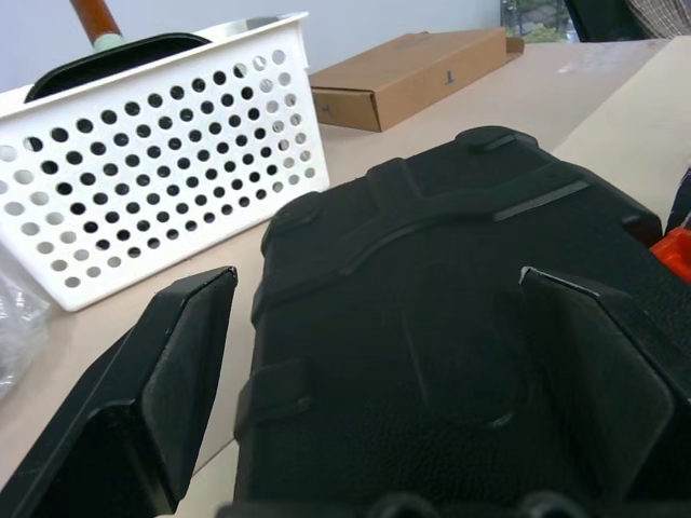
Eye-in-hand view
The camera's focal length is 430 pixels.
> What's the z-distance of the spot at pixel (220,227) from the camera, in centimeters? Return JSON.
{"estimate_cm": 32.0}
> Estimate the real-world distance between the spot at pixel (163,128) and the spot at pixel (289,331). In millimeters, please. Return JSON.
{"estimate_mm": 214}
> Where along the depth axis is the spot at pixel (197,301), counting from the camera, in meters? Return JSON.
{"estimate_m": 0.079}
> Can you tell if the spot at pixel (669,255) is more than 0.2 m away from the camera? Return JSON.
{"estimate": false}
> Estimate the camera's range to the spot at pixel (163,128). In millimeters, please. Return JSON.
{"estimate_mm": 280}
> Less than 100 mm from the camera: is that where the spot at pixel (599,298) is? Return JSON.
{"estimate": true}
